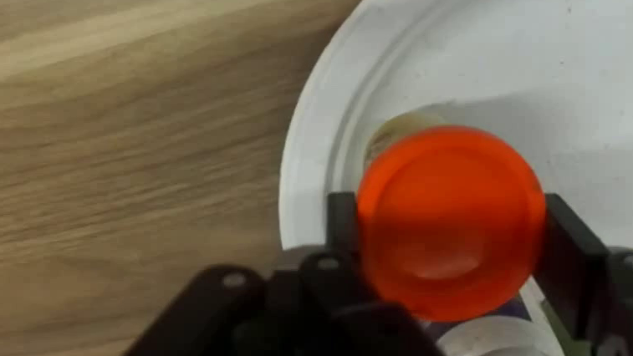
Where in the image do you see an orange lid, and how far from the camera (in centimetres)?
<448, 244>, 16.0 centimeters
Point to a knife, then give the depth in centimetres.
Knife not visible
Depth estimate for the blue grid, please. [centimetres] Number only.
No blue grid in view
